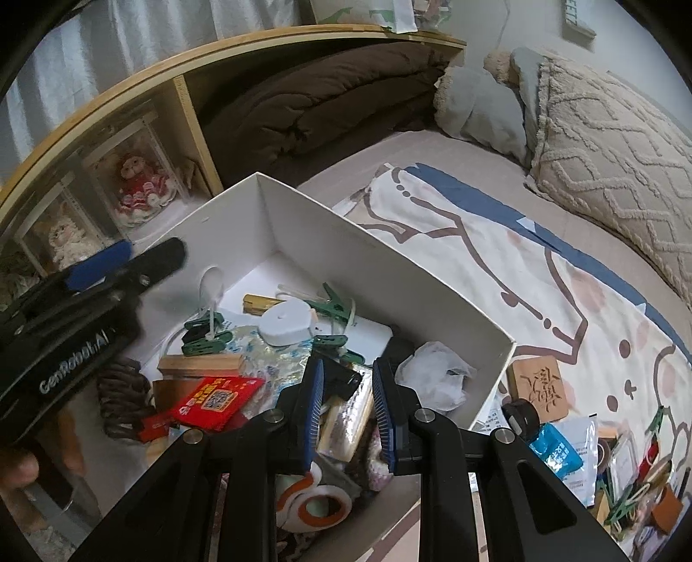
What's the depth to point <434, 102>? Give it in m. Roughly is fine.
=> 0.53
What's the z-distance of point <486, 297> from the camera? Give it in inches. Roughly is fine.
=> 11
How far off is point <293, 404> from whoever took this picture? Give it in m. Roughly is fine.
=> 0.09
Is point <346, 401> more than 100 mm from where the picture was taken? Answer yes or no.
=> Yes
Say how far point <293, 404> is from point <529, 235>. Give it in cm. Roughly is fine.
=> 40
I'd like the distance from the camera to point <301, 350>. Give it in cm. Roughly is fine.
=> 21
